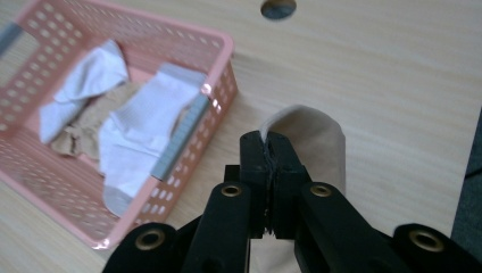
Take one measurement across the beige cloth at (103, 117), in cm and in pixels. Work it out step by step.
Real span ~ 12.1 cm
Edge pixels: (70, 155), (136, 83)
Span in pixels = sqrt((136 - 70)**2 + (155 - 83)**2) = 98 px
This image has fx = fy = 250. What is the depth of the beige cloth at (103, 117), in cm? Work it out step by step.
Distance from the camera = focal length * real span / span in pixels = 250 * 12.1 / 98 = 30.9 cm
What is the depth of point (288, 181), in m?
0.076
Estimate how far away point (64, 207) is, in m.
0.213
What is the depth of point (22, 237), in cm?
28.7
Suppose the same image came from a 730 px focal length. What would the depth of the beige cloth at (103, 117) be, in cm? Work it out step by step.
Distance from the camera = focal length * real span / span in pixels = 730 * 12.1 / 98 = 90.1 cm
